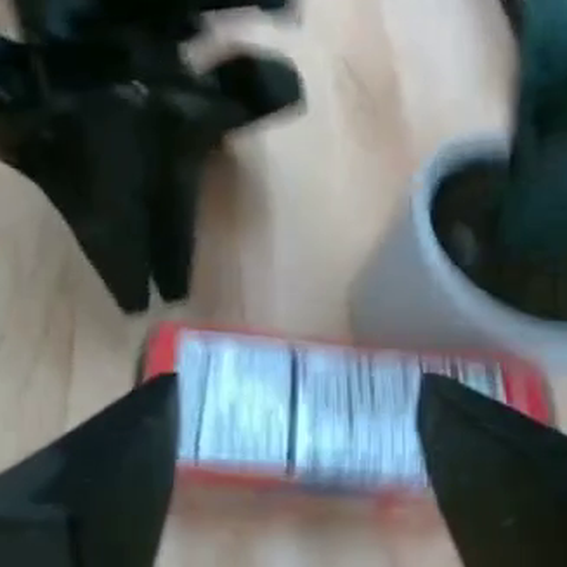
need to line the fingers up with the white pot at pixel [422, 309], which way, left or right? Right.
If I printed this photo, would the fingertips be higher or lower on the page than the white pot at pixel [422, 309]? Lower.
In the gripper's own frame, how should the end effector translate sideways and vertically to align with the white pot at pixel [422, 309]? 56 mm right, 22 mm down.
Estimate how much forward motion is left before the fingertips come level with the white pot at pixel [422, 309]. Around 104 mm.
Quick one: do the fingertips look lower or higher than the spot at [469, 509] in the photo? Higher.
